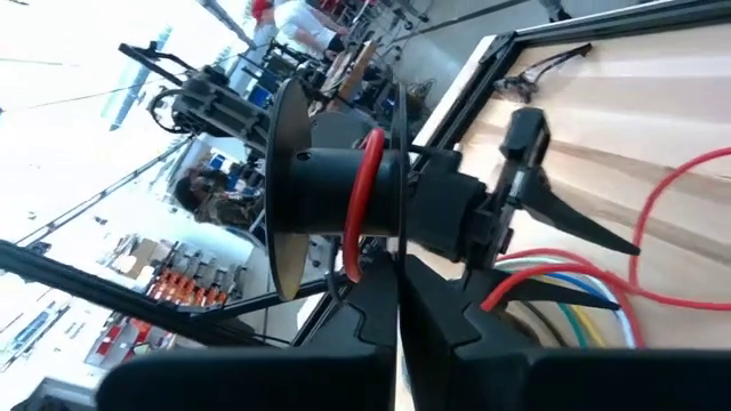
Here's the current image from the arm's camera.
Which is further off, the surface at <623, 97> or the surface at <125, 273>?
The surface at <125, 273>.
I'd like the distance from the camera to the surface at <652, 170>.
Around 0.32 m.
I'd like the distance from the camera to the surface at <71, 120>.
Around 3.73 m.
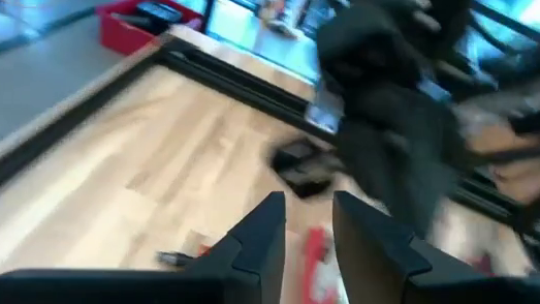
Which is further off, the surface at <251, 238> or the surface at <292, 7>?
The surface at <292, 7>.
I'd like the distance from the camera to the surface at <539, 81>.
Around 0.18 m.
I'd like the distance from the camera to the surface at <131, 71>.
Around 0.52 m.
